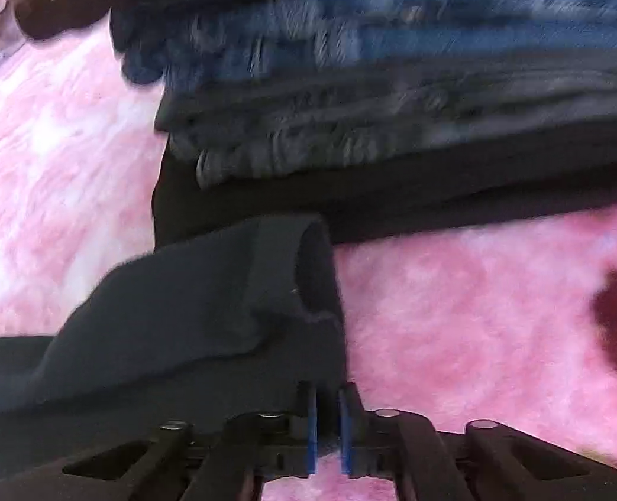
1. How far into the scene is point 15,314, counting from the camera?
Point 15,314 sits 269mm from the camera.
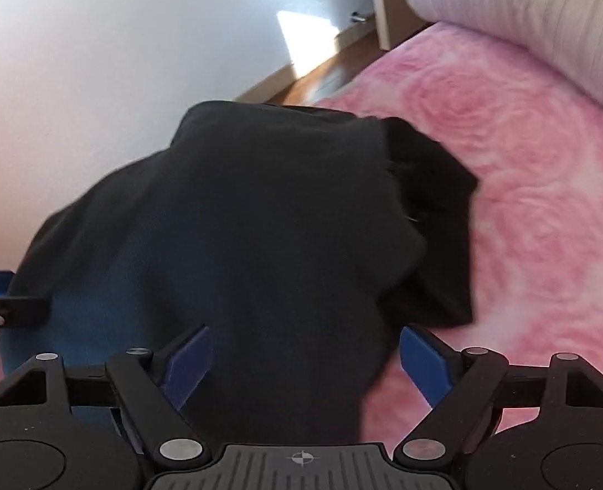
2. How far into the scene is point 139,315, counting from the camera?
Point 139,315 sits 219mm from the camera.
